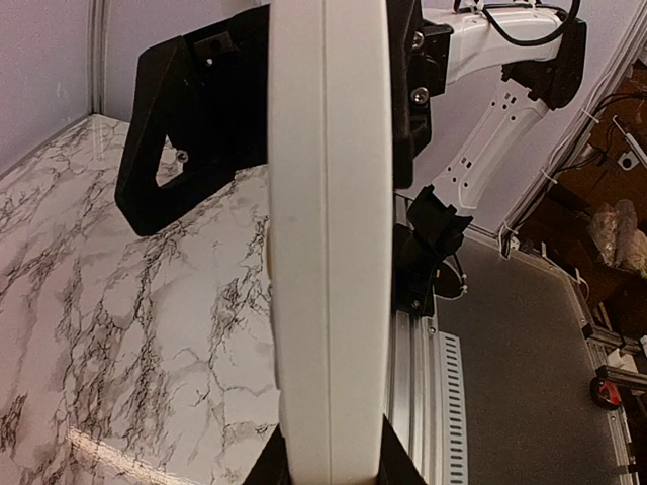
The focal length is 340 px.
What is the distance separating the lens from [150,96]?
0.295 ft

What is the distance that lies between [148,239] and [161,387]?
8.58 inches

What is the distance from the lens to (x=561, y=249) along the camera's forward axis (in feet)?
5.815

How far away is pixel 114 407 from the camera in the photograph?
0.275 metres

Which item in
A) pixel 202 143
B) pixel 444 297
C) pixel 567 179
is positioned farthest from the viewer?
pixel 567 179

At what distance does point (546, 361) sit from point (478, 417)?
222 mm

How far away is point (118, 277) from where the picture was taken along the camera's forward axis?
38.1 centimetres

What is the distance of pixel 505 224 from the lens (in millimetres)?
717

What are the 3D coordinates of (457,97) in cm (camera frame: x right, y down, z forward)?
(24.0, -28.6, 56.9)

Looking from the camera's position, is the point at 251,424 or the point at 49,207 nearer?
the point at 251,424

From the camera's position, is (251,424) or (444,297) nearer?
(251,424)

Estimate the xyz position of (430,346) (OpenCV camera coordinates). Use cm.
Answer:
(14.4, 13.8, 46.2)

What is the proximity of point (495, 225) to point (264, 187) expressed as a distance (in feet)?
1.713

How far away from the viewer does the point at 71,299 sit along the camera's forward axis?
333mm

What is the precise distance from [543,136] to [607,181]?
5.653 ft

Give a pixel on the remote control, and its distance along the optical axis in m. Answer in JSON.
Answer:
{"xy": [329, 232], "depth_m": 0.053}

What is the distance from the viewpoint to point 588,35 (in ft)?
1.370

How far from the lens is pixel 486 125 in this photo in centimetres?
38.5
